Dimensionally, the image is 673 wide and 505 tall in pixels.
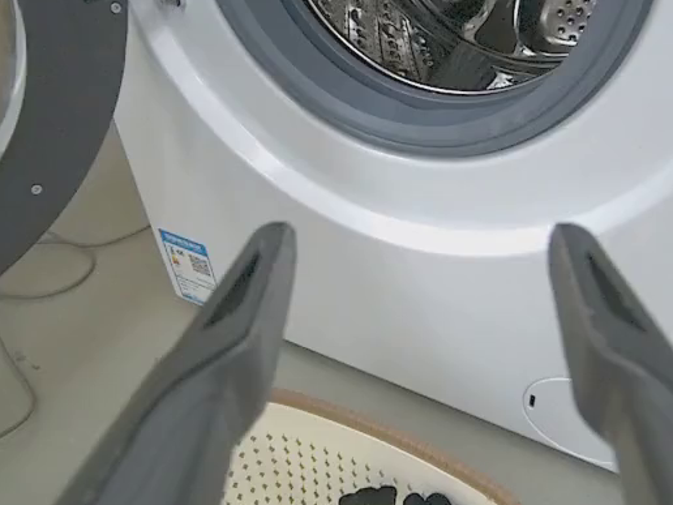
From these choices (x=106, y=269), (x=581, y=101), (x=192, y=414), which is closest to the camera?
(x=192, y=414)

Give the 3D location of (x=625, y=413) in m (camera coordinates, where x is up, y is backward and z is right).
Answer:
(-0.020, -0.078, 0.036)

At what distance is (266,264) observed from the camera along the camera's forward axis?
0.102 metres

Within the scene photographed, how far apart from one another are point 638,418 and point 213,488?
5.1 cm

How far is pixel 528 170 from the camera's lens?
0.446m

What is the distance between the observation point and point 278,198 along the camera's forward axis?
0.587m

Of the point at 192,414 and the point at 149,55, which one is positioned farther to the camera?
the point at 149,55

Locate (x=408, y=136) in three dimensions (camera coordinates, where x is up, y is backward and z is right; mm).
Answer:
(90, -487, 55)

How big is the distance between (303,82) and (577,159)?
0.225 metres

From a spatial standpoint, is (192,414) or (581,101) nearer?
(192,414)

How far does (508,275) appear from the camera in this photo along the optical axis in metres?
0.496

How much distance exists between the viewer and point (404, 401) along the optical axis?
691 millimetres

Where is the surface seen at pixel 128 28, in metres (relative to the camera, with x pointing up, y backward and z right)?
(0.178, -0.512, -0.164)

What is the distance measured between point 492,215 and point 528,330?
4.20 inches

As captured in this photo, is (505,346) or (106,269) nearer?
(505,346)

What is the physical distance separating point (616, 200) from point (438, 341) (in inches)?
9.18

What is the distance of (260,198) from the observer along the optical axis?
60.2 cm

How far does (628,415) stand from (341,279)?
536mm

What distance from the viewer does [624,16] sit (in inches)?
13.49

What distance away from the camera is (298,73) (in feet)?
1.680

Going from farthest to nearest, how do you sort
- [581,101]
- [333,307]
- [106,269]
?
[106,269], [333,307], [581,101]

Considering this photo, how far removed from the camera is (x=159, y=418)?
7.9 centimetres

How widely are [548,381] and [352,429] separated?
6.87 inches
